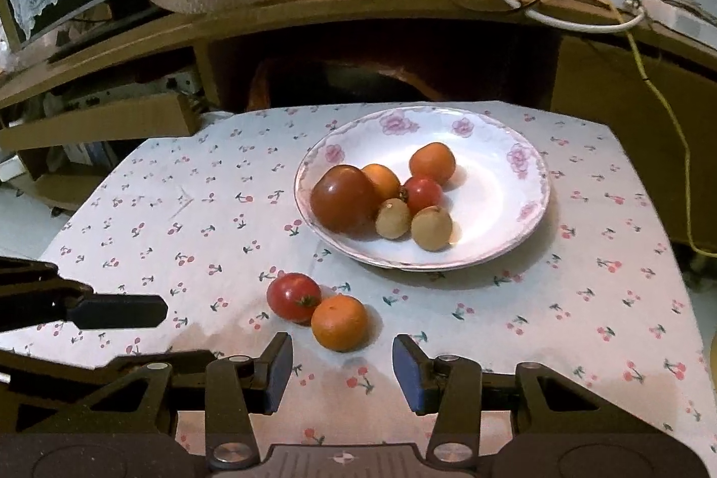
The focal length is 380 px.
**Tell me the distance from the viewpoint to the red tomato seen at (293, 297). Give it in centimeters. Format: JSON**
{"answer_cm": 21.3}

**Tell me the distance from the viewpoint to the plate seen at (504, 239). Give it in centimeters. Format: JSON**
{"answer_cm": 22.0}

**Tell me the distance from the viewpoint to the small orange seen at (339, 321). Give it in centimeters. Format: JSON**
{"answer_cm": 20.1}

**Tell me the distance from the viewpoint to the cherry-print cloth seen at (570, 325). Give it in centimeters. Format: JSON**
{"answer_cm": 19.4}

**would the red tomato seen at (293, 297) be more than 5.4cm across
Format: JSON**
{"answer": false}

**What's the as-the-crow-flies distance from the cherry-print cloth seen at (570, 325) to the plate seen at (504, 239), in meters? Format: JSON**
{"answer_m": 0.068}

